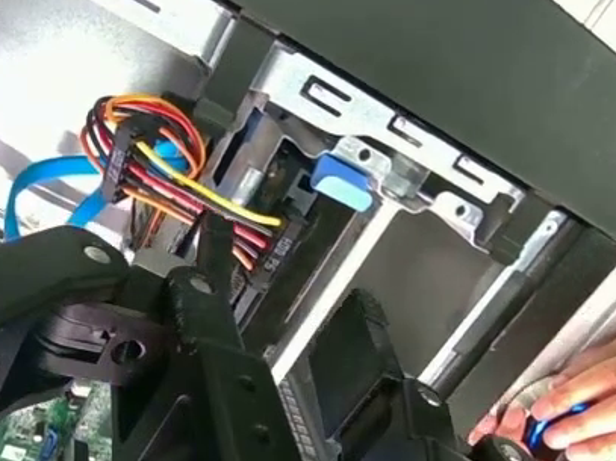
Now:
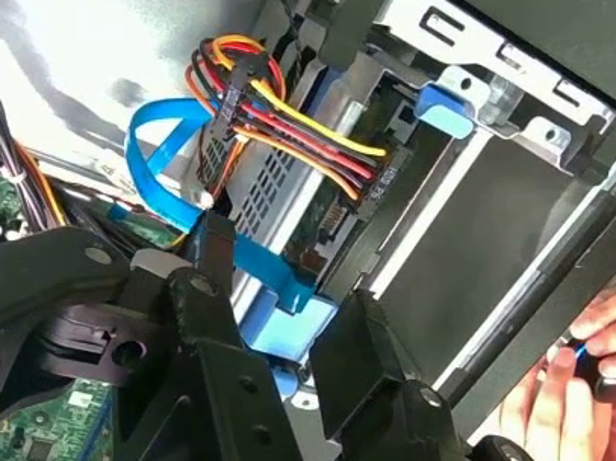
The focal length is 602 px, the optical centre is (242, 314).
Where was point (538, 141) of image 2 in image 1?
[448, 217]
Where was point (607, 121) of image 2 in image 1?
[516, 200]
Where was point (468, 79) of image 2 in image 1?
[366, 150]
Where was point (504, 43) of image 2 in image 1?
[395, 115]
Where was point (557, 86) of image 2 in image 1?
[457, 163]
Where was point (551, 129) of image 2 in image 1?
[460, 205]
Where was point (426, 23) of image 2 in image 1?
[307, 92]
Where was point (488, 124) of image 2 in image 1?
[396, 197]
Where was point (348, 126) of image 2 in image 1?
[247, 192]
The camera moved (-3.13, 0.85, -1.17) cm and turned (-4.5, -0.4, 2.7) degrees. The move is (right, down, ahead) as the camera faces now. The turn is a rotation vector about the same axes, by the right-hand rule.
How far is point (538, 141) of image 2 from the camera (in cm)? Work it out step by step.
Match in image 1: (448, 217)
Lens distortion: small
With the camera's turn undone = (448, 217) rotated by (4.5, 0.4, -2.7) degrees = (450, 158)
Parallax in x = 450 − 538 = -88 px
Pixels from centre = 450 − 242 = 208 px
Depth = (focal length × move right − pixels from centre × move ahead) ÷ parallax = (602 × (-3.13) − 208 × (-1.17)) ÷ (-88) = (-1884.26 − (-243.36)) ÷ (-88) = -1640.9 ÷ (-88) = 18.6 cm
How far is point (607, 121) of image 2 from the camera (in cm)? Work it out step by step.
Match in image 1: (516, 200)
Lens distortion: small
With the camera's turn undone = (516, 200) rotated by (4.5, 0.4, -2.7) degrees = (519, 136)
Parallax in x = 519 − 607 = -88 px
Pixels from centre = 519 − 242 = 277 px
Depth = (focal length × move right − pixels from centre × move ahead) ÷ parallax = (602 × (-3.13) − 277 × (-1.17)) ÷ (-88) = (-1884.26 − (-324.09)) ÷ (-88) = -1560.17 ÷ (-88) = 17.7 cm
